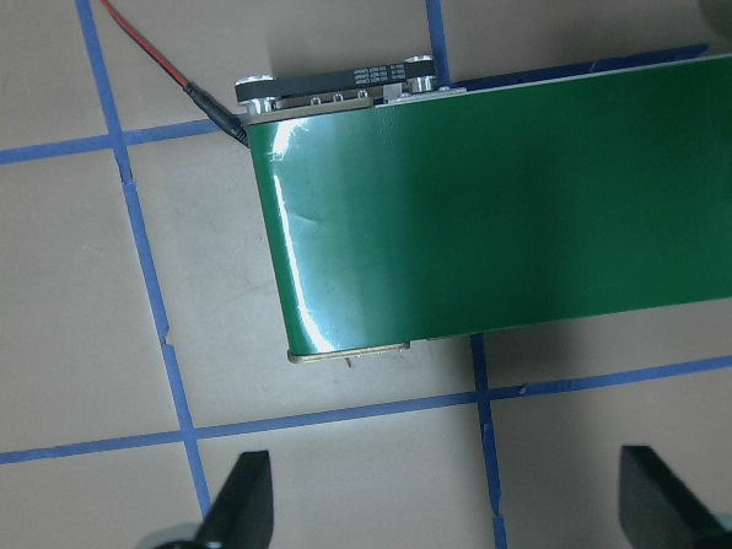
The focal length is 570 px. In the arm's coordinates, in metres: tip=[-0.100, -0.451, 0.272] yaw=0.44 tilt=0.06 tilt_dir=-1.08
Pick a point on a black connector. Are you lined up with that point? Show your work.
Black connector: at (211, 107)
Where the gripper would land: (417, 290)
Error right in the image ~ -0.142 m
Error up in the image ~ 0.122 m
Image right, in the arm's axes = (cos(yaw), sin(yaw)) = (cos(0.44), sin(0.44)) = (0.905, 0.426)
Image up, in the arm's axes = (-sin(yaw), cos(yaw)) = (-0.426, 0.905)
Move = error right * image right + error up * image up = -0.142 * (0.905, 0.426) + 0.122 * (-0.426, 0.905) = (-0.180, 0.050) m
Target = tip + move = (-0.100, -0.451) + (-0.180, 0.050) = (-0.280, -0.401) m
Distance to move = sqrt((-0.180)**2 + 0.050**2) = 0.187 m
Lined up (within 0.02 m)? 0.187 >= 0.02, so no
